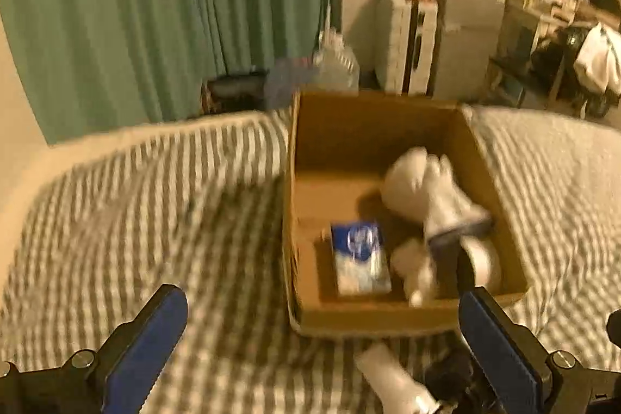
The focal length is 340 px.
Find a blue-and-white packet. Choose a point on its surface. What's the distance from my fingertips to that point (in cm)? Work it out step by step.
Where the fingertips would meet: at (321, 281), depth ≈ 13.1 cm
Blue-and-white packet: at (360, 265), depth ≈ 31.2 cm
Ahead = object depth - fingertip depth = 31.2 - 13.1 = 18.1 cm
Right of the fingertips ≈ 3.6 cm
Down from the fingertips ≈ 3.3 cm
Total distance = √(ahead² + right² + down²) = √(18.1² + 3.6² + 3.3²) = 18.7 cm
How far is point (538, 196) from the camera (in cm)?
39.8
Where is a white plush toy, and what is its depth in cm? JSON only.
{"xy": [436, 202], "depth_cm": 29.2}
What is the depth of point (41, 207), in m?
0.388
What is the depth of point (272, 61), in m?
2.171
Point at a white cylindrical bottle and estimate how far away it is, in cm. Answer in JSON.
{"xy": [398, 393], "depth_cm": 24.3}
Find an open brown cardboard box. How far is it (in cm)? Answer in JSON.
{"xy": [383, 319], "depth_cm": 22.2}
